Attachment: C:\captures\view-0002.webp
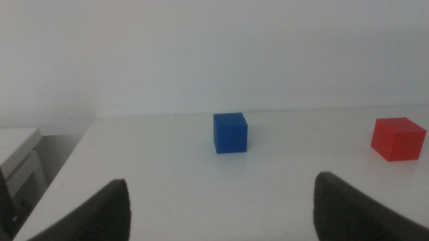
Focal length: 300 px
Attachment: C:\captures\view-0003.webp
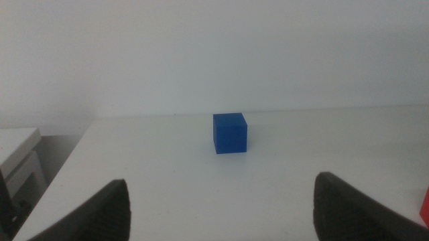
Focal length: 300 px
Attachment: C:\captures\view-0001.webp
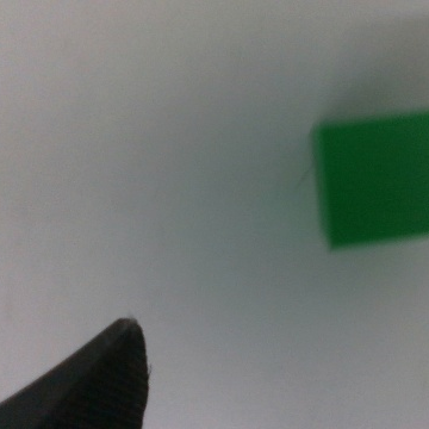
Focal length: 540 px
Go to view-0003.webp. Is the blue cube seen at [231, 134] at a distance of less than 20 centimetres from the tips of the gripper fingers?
no
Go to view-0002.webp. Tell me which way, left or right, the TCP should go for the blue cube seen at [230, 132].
right
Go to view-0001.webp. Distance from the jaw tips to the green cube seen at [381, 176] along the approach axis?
~10.4 centimetres
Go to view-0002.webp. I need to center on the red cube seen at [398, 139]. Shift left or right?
right
